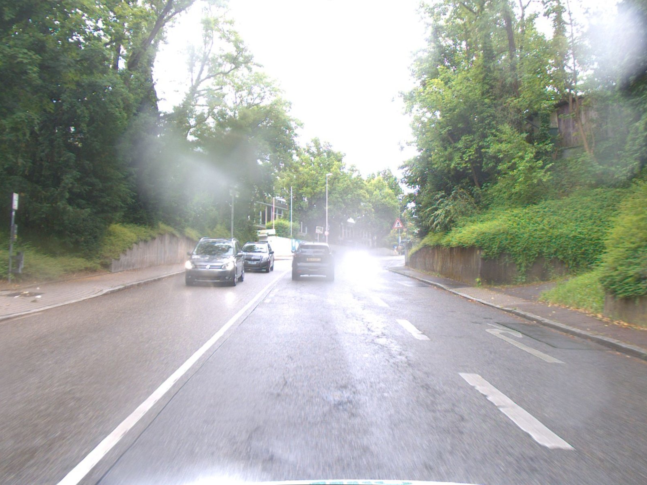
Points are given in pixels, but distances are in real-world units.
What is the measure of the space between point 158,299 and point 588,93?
60.5 ft

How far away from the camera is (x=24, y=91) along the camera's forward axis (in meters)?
23.5

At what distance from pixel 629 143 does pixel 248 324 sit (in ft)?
26.2

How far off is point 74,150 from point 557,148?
2040 cm

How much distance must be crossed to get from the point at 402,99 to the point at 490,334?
30629 millimetres

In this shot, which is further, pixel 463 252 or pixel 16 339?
pixel 463 252

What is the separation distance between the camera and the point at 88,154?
23845 mm

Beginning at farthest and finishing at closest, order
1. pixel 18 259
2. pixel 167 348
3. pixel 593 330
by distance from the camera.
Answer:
pixel 18 259, pixel 593 330, pixel 167 348

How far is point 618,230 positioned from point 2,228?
2006cm

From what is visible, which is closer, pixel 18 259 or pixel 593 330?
pixel 593 330

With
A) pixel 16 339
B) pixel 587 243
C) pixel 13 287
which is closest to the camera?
pixel 16 339

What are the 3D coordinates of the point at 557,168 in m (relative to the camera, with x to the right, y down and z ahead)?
(10.18, -3.06, 28.28)

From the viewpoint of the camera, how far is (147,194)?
109ft

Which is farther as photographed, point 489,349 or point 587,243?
point 587,243

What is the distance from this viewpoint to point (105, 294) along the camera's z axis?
60.3 feet

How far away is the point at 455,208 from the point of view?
28.7 m

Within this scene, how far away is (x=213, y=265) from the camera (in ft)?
76.0

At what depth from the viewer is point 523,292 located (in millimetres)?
19800

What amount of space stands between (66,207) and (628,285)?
1756cm

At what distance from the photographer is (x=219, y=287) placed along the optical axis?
2125cm

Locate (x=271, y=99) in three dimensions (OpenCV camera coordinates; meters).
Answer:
(-4.34, -11.27, 54.04)

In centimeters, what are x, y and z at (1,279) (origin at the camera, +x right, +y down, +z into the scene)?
(-926, 101, 1883)

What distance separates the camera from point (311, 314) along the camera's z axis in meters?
13.9
